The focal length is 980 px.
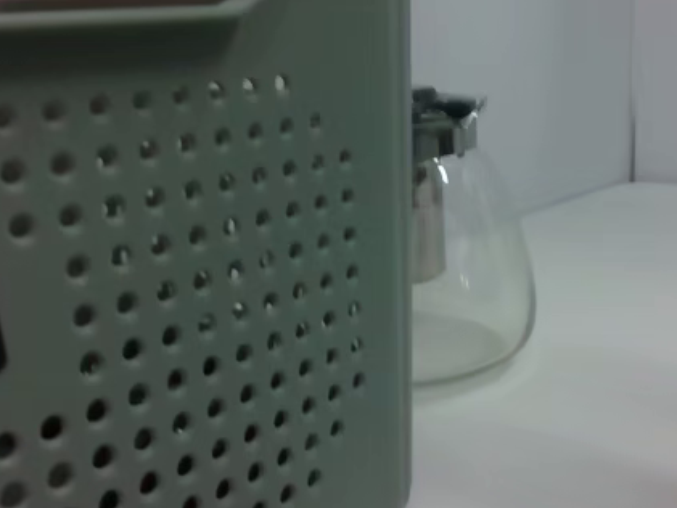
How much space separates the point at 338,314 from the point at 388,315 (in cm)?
2.2

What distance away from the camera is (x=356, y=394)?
0.268 m

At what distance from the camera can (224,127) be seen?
8.69 inches

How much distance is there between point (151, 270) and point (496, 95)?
52.6 cm

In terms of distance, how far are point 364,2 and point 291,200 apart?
5.5cm

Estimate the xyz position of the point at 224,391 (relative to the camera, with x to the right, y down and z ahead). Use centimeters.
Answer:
(-2.7, 3.2, 23.0)

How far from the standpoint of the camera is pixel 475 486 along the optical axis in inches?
13.13

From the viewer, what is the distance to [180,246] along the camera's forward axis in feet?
0.707

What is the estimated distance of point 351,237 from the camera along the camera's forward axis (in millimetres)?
258

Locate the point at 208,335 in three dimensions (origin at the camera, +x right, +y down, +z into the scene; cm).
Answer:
(-3.0, 1.9, 22.5)

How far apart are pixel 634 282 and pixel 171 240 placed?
0.397 metres

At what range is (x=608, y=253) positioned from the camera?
2.021 feet

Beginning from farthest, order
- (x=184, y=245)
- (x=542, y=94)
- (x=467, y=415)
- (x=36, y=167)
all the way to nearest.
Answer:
1. (x=542, y=94)
2. (x=467, y=415)
3. (x=184, y=245)
4. (x=36, y=167)

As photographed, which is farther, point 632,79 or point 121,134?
point 632,79

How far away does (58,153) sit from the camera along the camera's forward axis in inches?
7.51

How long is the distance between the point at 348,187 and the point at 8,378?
0.333ft

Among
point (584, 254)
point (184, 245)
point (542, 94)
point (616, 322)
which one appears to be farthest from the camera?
point (542, 94)

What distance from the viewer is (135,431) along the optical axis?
0.212 m

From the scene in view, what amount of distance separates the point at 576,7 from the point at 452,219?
39.8 cm

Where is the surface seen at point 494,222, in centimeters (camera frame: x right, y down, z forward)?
(6.8, -1.4, 42.6)

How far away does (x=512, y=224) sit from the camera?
435mm

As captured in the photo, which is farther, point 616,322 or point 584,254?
point 584,254

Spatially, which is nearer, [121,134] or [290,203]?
[121,134]
